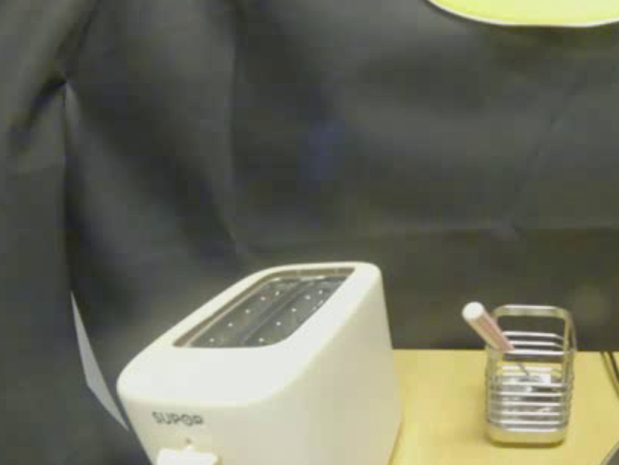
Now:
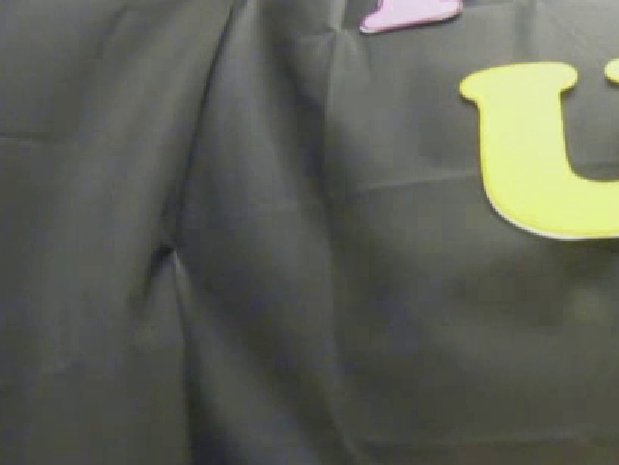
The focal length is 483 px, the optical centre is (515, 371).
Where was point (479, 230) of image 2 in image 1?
[404, 15]
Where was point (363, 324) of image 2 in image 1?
[262, 119]
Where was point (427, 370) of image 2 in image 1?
[331, 164]
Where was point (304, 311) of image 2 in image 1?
[199, 113]
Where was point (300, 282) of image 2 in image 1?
[197, 83]
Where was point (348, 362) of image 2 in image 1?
[243, 163]
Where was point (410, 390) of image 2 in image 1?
[311, 187]
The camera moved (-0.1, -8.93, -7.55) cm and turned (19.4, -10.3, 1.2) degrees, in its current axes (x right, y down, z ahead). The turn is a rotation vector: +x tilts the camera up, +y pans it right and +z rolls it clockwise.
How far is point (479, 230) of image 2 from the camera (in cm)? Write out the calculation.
Same point in image 1: (404, 15)
Lens distortion: too large to triangulate
Estimated depth ~ 64.6 cm
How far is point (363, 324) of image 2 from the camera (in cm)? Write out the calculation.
Same point in image 1: (262, 119)
Lens distortion: too large to triangulate
Estimated depth ~ 68.3 cm
